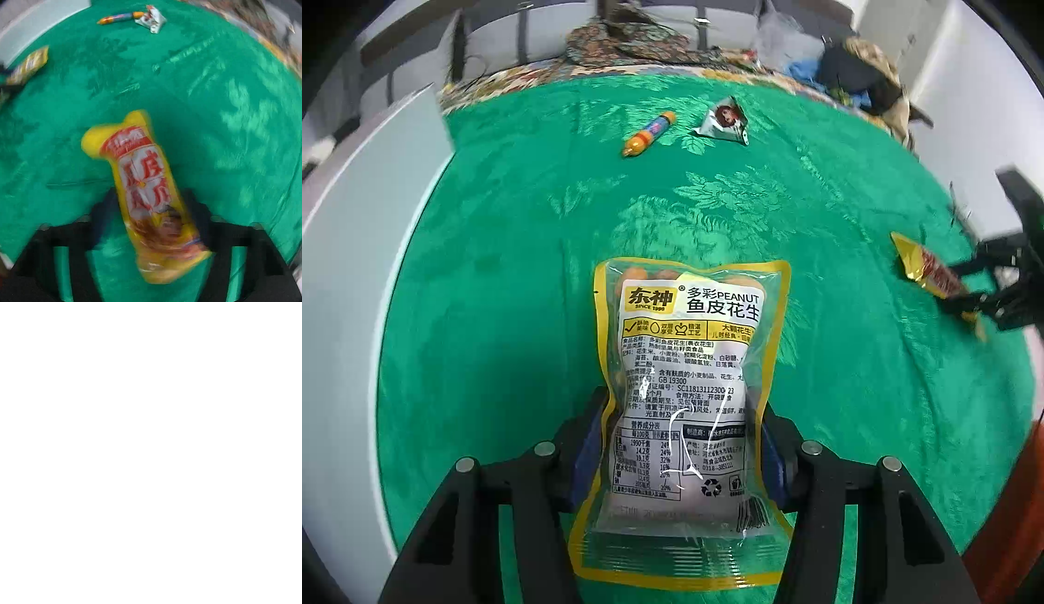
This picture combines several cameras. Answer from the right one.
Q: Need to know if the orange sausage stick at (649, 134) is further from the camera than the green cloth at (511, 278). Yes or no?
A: Yes.
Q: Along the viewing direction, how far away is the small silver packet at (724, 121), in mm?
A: 225 mm.
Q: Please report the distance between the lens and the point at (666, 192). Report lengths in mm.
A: 193 mm.
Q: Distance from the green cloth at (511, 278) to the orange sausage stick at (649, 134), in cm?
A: 17.0 cm.
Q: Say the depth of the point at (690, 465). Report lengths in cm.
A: 9.1 cm.
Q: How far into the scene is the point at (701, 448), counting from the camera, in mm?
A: 93 mm.
